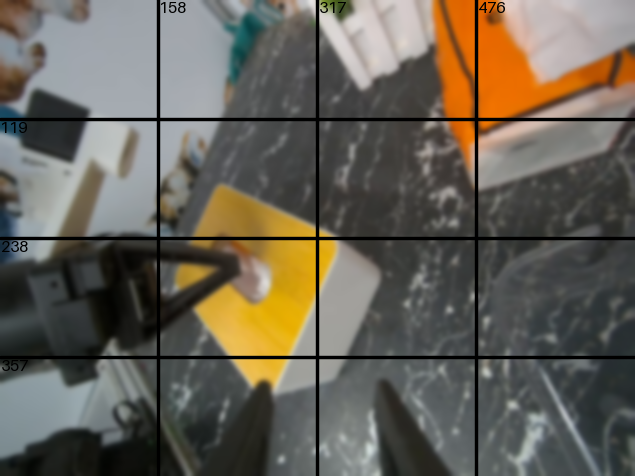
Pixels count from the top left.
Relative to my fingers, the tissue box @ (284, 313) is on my left.
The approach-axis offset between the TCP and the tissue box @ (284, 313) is 4.0in.
